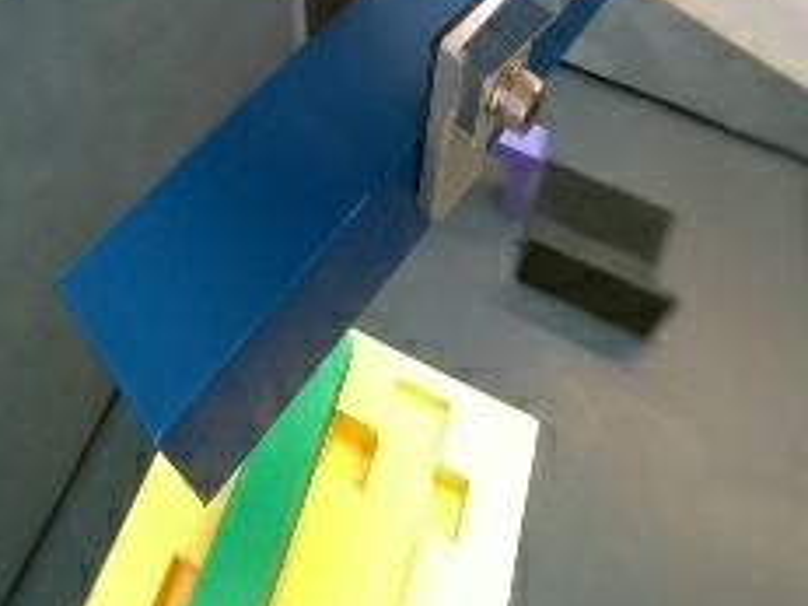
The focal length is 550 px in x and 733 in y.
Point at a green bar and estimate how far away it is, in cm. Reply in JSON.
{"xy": [264, 569], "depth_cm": 30.2}
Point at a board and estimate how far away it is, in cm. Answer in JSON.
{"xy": [442, 534], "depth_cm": 35.3}
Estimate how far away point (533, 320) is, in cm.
46.9
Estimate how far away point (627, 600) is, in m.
0.373
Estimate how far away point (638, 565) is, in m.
0.383
